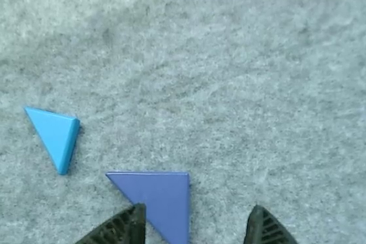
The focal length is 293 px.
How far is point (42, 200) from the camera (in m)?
0.177
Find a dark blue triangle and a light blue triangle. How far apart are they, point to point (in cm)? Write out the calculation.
Dark blue triangle: pixel (161, 198), depth ≈ 16.0 cm
Light blue triangle: pixel (56, 134), depth ≈ 17.2 cm
Difference across the image ≈ 7.1 cm
Depth difference = 17.2 - 16.0 = 1.2 cm
Total distance = sqrt(difference across the image^2 + depth difference^2) = sqrt(7.1^2 + 1.2^2) = 7.2 cm
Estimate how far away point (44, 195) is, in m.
0.177
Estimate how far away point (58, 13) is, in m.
0.193
